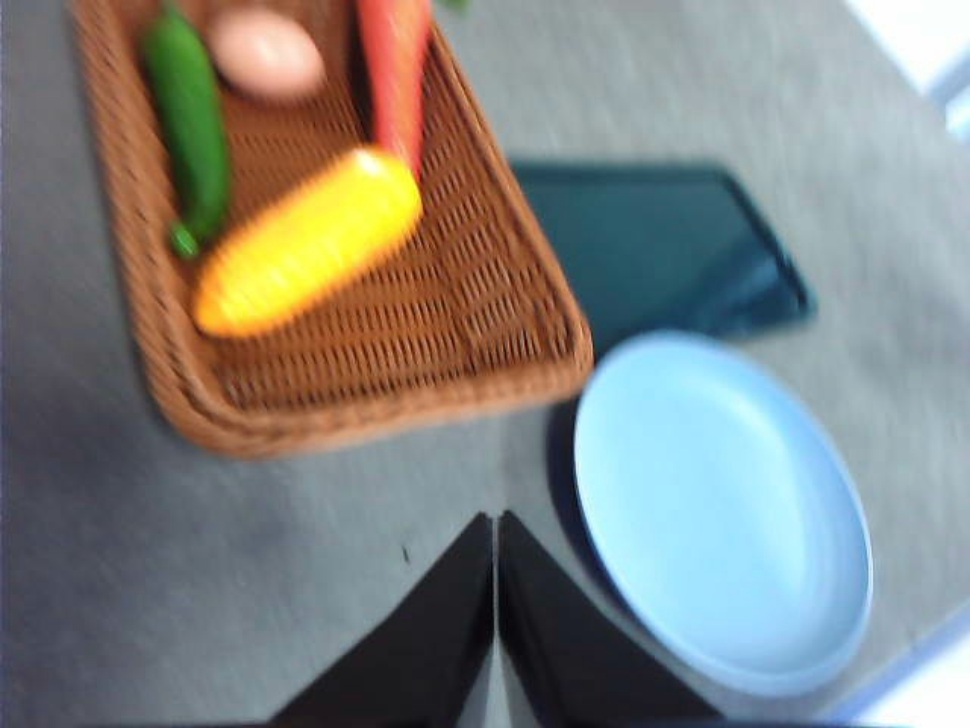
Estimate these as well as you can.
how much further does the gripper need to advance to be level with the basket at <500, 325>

Around 25 cm

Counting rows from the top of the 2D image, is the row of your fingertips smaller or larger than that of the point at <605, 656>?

Smaller

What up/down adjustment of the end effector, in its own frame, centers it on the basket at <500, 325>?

Down by 4 cm

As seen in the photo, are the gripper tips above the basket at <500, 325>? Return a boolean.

False

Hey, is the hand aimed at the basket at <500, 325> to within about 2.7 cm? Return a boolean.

False

